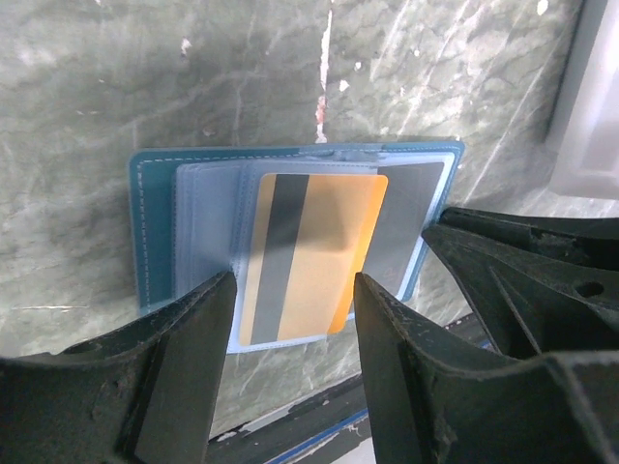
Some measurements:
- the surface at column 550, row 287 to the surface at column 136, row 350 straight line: 154 mm
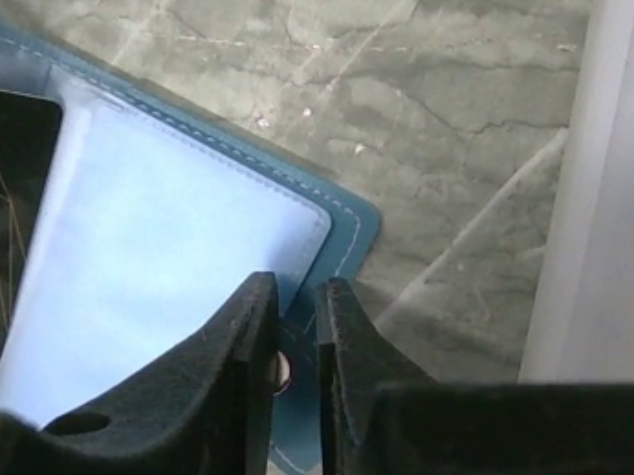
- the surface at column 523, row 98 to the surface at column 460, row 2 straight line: 22 mm
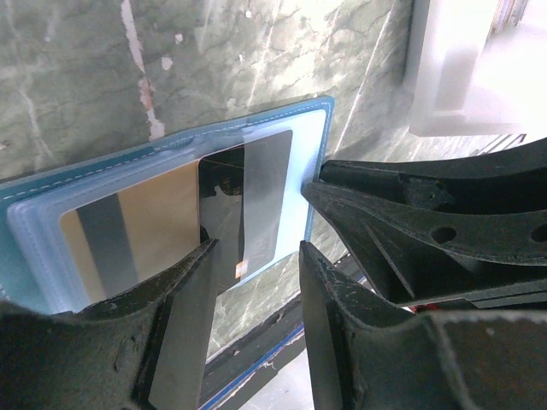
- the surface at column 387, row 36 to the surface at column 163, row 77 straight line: 131 mm
